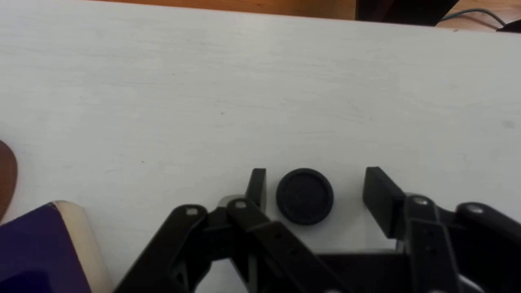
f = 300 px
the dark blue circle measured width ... 3.1 cm
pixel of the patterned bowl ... Not in this picture
